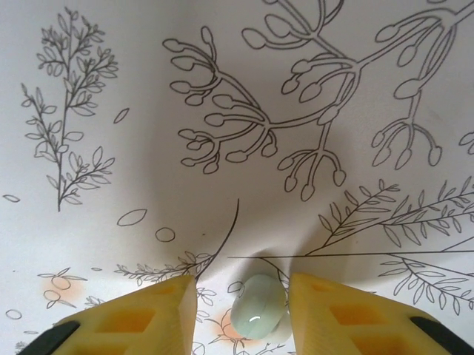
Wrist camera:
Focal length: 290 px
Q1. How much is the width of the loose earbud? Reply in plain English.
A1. That'd be about 1.6cm.

